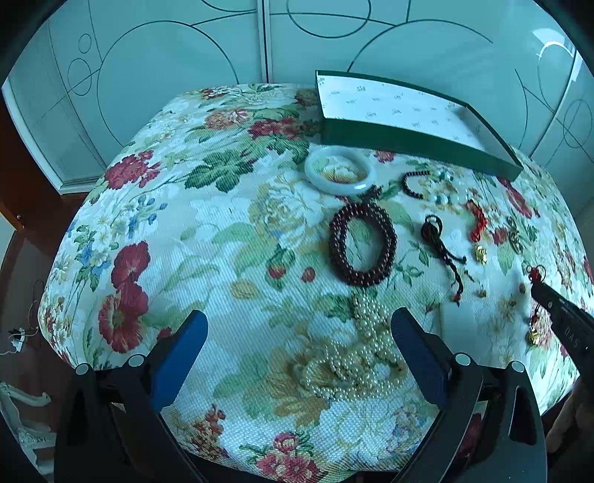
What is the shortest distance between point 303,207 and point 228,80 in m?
0.415

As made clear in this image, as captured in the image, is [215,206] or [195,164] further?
[195,164]

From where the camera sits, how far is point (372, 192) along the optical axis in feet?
0.647

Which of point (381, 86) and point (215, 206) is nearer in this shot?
point (215, 206)

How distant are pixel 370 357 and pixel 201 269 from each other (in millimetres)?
137

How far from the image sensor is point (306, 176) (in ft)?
0.668

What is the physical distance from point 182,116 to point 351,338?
389 millimetres

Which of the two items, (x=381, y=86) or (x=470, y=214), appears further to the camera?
(x=381, y=86)

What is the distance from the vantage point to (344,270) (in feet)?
0.505

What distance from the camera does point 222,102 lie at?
0.314 metres

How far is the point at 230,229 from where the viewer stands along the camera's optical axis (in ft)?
0.594

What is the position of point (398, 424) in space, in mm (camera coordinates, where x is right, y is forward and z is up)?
(65, 106, -115)

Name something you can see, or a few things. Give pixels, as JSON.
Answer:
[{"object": "black knotted cord", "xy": [442, 245]}, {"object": "dark red bead bracelet", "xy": [362, 249]}, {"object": "white jade bangle", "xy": [338, 169]}]

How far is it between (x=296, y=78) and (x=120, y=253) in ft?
1.443

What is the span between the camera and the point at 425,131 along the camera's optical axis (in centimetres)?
27.3

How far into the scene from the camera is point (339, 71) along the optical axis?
31.0 centimetres

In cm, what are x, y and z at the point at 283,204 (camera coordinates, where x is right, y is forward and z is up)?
(-1.3, 19.3, 3.7)

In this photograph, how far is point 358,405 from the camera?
115 mm
